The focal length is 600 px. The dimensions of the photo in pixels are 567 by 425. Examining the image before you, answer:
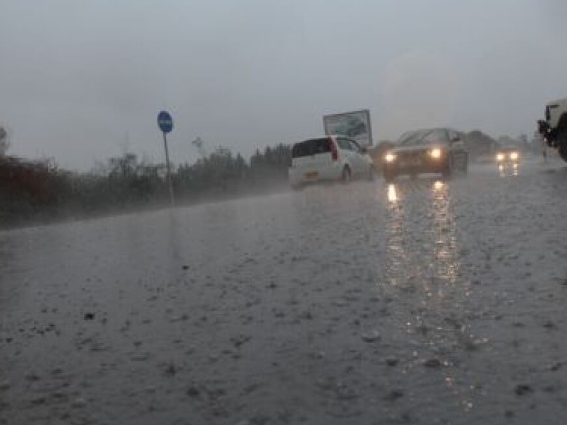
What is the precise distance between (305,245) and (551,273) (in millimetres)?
2518

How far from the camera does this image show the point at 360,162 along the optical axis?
20.1 metres

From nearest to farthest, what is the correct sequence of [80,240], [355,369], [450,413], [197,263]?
[450,413]
[355,369]
[197,263]
[80,240]

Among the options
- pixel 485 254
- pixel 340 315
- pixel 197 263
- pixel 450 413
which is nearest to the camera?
pixel 450 413

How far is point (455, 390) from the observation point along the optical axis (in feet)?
6.79

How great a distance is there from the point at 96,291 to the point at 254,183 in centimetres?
2223

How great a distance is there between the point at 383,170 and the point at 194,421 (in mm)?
15094

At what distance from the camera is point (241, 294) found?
3809 mm

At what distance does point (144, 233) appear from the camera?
8.71 meters

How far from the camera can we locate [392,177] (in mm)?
16601

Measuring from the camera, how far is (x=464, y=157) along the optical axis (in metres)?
18.3

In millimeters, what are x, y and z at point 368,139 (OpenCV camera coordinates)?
(5875, -5044, 41580)

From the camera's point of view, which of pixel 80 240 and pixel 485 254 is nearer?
pixel 485 254

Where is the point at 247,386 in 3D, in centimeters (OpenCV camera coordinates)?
(-14, 66, 229)

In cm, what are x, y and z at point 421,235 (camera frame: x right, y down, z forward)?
(123, 21, 536)

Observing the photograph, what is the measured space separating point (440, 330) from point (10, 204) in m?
18.2

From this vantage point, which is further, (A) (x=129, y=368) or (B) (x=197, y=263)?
(B) (x=197, y=263)

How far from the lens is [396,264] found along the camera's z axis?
4212mm

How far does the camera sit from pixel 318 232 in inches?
251

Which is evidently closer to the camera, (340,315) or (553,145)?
(340,315)

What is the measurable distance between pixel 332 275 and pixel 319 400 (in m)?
1.99

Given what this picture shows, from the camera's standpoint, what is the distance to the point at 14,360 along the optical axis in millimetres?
2944

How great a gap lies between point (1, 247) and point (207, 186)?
51.0ft
